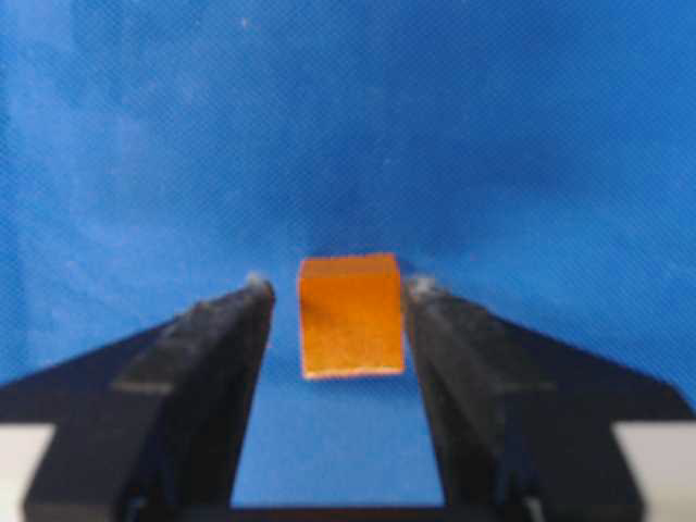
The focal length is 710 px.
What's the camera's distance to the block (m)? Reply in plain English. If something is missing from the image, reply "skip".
Estimated at 0.172 meters.

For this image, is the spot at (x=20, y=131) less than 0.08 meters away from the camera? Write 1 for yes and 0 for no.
0

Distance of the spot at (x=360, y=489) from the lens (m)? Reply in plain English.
Approximately 0.206 meters.

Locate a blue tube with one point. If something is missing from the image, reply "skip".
skip

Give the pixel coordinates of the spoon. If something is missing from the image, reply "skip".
skip

